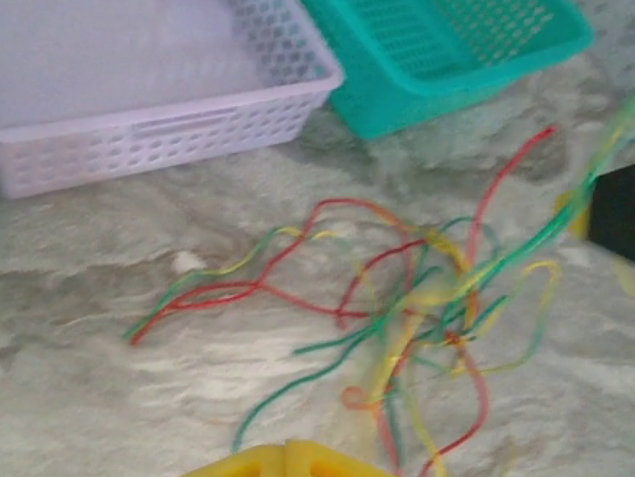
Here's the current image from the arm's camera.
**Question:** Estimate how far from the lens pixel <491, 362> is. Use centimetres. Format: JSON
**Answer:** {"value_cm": 45.0}

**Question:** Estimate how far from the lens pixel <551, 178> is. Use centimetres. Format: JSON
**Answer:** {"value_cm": 59.3}

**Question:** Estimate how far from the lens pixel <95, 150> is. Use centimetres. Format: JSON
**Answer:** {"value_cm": 36.1}

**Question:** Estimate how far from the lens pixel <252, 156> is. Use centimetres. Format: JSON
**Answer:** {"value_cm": 46.7}

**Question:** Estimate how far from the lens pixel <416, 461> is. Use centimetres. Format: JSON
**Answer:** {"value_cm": 38.5}

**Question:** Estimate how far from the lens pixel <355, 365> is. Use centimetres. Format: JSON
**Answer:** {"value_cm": 40.5}

